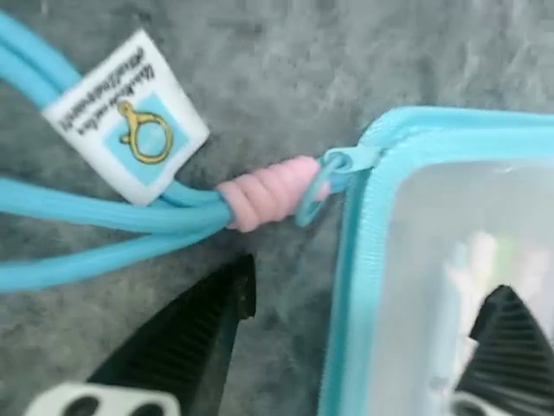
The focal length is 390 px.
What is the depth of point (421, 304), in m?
0.170
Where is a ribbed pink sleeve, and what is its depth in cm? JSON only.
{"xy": [269, 193], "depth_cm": 11.0}
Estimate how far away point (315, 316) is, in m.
0.144
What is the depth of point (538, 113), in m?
0.171
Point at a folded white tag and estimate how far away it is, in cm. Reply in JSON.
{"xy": [128, 117], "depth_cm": 9.1}
